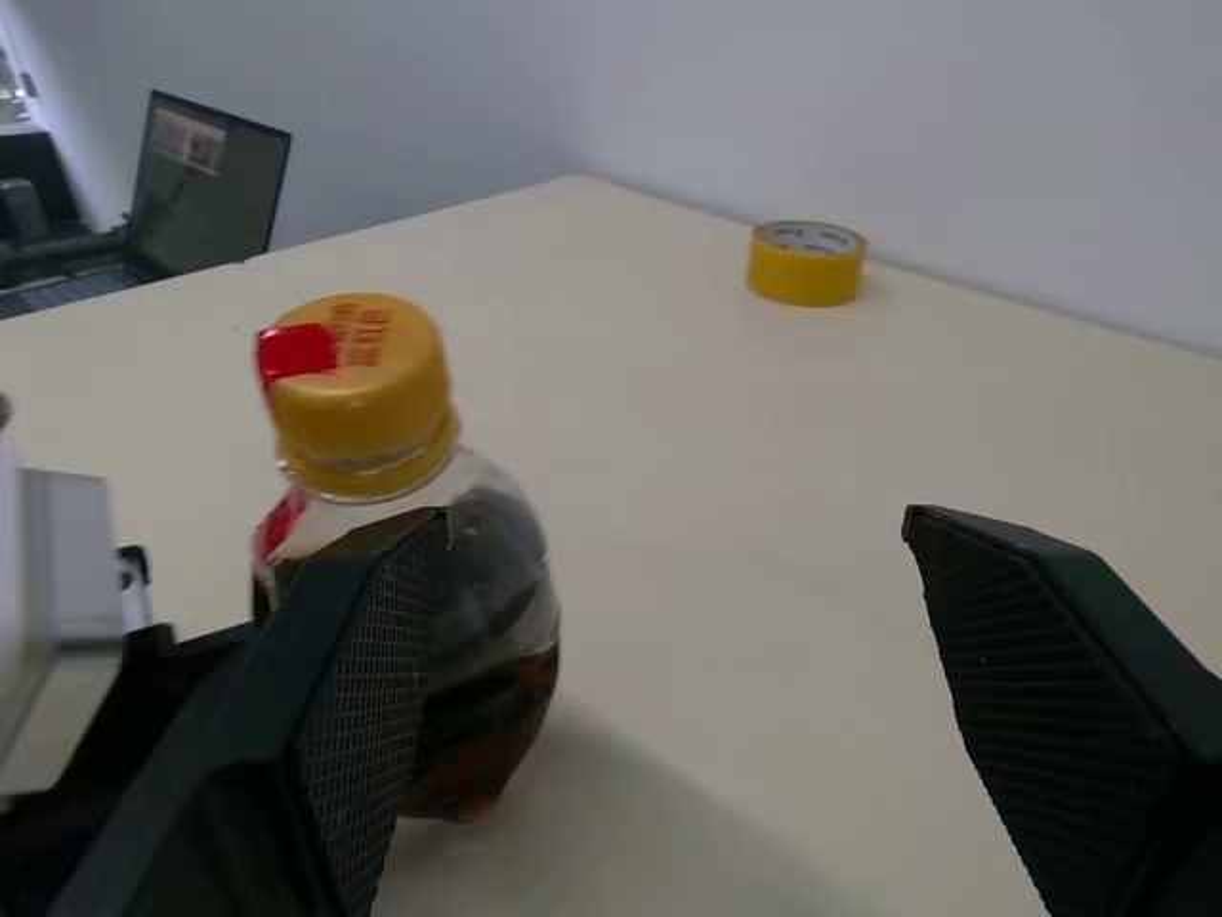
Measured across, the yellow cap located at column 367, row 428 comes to 1.1 inches.
